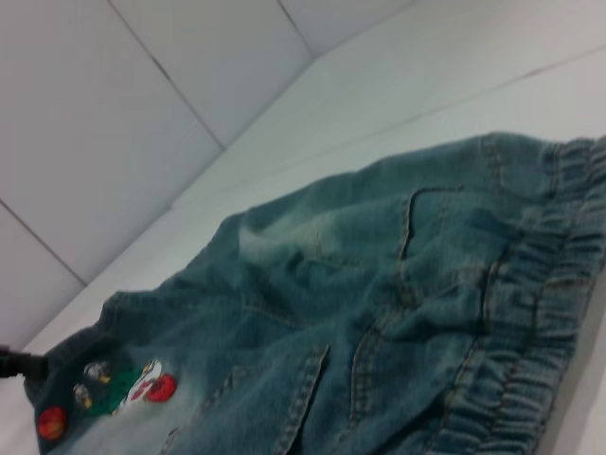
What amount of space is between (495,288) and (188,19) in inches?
40.62

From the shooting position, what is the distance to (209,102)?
1.15 m

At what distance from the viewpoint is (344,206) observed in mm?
515

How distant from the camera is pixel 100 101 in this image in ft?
3.29

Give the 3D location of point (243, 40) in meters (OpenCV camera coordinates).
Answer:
(-0.138, -0.402, 1.228)

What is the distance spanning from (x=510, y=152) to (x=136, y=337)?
391 millimetres

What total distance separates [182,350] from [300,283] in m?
0.12

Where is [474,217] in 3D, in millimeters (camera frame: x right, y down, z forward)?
(91, -6, 314)

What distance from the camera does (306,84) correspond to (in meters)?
1.21

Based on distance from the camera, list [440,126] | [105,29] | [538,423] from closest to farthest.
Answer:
[538,423], [440,126], [105,29]

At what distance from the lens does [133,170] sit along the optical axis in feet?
3.38

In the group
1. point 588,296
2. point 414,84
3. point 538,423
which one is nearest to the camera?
point 538,423

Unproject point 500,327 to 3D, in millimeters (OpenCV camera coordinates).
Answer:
(85, 44, 257)

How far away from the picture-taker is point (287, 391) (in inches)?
12.09

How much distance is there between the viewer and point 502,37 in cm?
68.1

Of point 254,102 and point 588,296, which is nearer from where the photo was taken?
point 588,296

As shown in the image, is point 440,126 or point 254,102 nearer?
point 440,126

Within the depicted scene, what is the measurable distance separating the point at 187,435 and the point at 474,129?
351mm

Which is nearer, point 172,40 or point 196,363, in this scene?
point 196,363

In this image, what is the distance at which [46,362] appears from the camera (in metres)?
0.53

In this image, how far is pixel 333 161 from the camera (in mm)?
690

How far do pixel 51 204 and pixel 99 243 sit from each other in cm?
9.9

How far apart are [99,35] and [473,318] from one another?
95.0 centimetres
